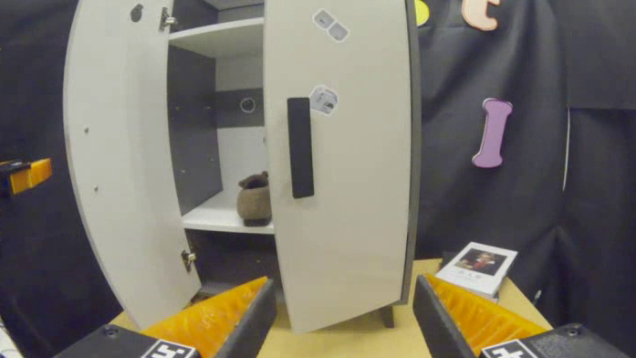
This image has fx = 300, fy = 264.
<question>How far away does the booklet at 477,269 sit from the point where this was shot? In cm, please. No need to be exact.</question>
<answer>Roughly 71 cm from the viewpoint.</answer>
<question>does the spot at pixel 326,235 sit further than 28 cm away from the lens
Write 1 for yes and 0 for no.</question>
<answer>1</answer>
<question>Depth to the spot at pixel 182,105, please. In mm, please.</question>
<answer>603 mm from the camera.</answer>
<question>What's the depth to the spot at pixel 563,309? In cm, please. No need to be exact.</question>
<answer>80 cm, roughly.</answer>
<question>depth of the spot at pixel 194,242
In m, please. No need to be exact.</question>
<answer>The camera is 0.64 m from the spot at pixel 194,242.</answer>
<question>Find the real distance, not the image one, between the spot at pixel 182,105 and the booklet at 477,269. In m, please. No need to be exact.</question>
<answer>Close to 0.92 m.</answer>
